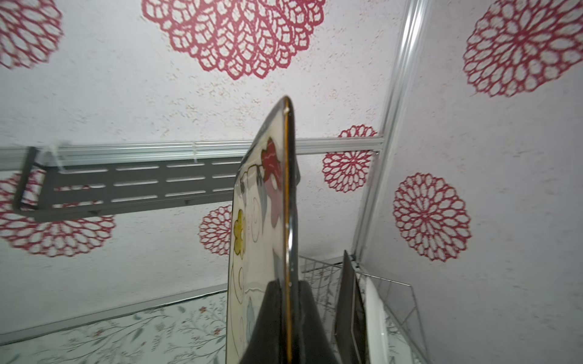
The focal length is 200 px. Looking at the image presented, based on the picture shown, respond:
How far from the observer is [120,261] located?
1.743 feet

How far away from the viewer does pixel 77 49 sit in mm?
349

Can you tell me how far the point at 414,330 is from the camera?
576mm

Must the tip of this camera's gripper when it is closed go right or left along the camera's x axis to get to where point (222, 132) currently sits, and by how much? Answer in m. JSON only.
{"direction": "left", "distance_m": 0.155}

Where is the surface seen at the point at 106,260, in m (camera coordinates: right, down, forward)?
(-0.467, 0.197, 0.519)

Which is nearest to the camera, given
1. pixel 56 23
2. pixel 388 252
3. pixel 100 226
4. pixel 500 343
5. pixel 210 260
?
pixel 56 23

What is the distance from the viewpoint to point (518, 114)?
0.342 meters

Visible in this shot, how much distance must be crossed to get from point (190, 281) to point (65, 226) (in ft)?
1.068

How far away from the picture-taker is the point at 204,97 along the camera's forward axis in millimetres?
436

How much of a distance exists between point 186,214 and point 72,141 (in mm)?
260

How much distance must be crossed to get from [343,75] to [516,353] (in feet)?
2.045

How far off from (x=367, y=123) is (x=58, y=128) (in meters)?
0.693

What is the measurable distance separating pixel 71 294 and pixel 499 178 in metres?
1.000

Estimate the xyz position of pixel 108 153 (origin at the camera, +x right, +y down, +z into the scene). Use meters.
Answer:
(-0.355, -0.043, 0.399)

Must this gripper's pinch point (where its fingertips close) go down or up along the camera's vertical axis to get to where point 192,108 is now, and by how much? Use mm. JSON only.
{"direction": "up", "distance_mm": 189}

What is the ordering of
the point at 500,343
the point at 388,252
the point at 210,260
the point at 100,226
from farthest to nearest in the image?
the point at 388,252 → the point at 210,260 → the point at 100,226 → the point at 500,343

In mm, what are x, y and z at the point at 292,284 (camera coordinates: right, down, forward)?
(1, 36, 73)

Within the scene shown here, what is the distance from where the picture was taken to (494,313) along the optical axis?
40.0cm

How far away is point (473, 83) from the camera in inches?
15.78

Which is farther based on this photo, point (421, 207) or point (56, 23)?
point (421, 207)

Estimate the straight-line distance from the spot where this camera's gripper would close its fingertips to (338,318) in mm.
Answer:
335

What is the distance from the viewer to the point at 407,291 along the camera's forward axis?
1.969 ft

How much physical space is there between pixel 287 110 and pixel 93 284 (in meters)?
0.743

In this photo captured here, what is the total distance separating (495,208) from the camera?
38.4cm

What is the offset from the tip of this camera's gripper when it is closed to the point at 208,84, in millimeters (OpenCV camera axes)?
(-169, -233, 334)

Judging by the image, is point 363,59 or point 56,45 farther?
point 363,59
